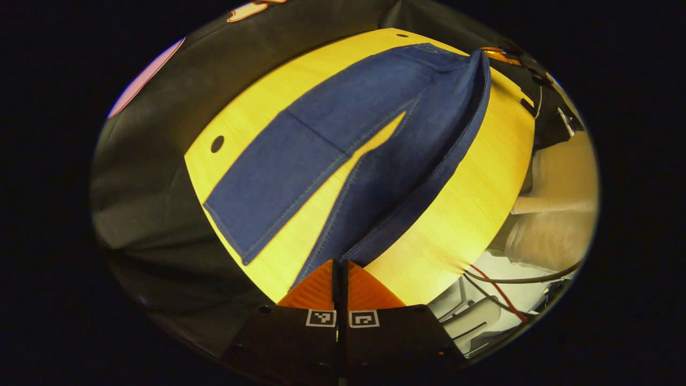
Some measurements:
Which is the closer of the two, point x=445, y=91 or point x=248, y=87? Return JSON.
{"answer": "point x=445, y=91"}
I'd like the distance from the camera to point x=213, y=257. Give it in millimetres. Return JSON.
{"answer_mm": 531}
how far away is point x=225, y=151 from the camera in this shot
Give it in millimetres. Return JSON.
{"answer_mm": 328}
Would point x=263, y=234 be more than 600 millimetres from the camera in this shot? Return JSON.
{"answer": false}
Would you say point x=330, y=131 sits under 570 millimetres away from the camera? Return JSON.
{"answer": true}
